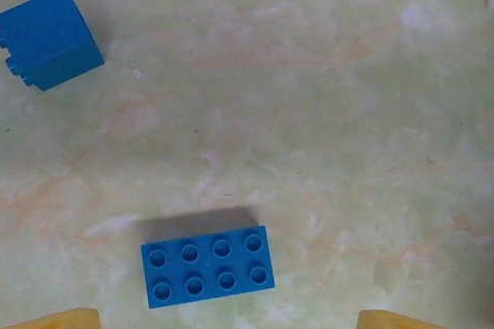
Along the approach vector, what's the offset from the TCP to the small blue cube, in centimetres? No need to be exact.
14
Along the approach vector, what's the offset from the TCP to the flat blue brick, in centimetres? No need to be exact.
9
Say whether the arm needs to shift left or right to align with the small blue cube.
left
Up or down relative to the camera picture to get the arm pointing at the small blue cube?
up
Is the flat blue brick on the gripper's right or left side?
left
